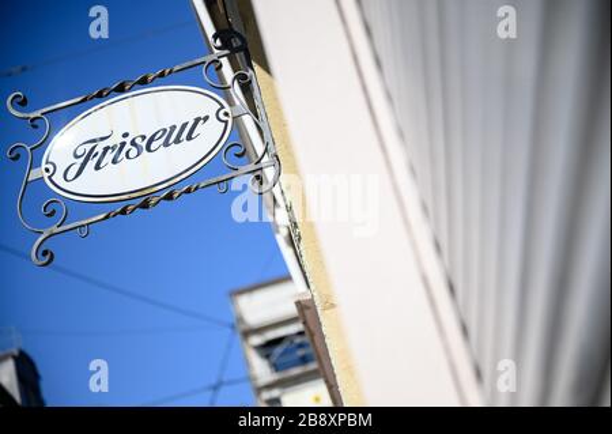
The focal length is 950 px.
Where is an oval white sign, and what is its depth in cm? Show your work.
Location: (136, 143)
Edges: (42, 174), (229, 112)
Span in pixels = sqrt((229 - 42)^2 + (174 - 112)^2) = 197 px
True span: about 70.0 cm
Depth = focal length * true span / span in pixels = 950 * 70.0 / 197 = 337.6 cm
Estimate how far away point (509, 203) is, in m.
2.985
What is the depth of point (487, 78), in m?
2.992
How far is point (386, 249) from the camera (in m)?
3.006
